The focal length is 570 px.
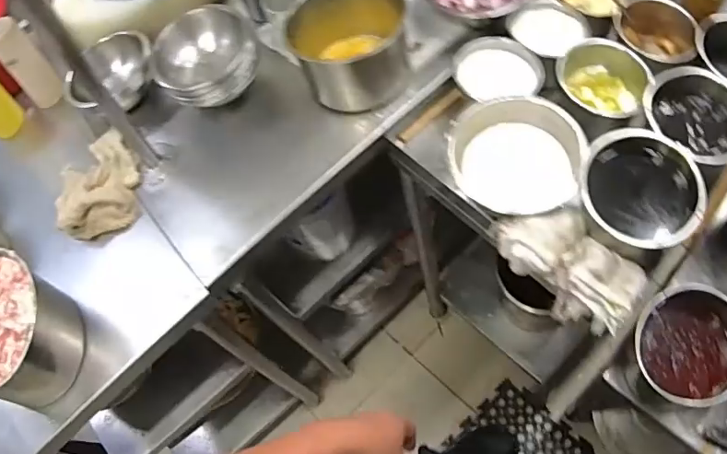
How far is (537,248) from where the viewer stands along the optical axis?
2.008 ft

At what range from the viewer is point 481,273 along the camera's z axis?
1256 millimetres

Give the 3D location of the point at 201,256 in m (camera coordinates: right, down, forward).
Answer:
(-0.217, 0.042, 0.739)

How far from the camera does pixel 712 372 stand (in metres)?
0.779

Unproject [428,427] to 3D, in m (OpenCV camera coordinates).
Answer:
(0.151, 0.497, 1.336)

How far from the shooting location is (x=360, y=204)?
3.494ft

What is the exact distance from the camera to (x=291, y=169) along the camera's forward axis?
2.628 feet

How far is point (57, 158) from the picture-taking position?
0.860m

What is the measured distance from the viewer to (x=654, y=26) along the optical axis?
2.562 feet

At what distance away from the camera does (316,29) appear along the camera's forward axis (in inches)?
31.27

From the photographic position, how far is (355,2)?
74.4 cm
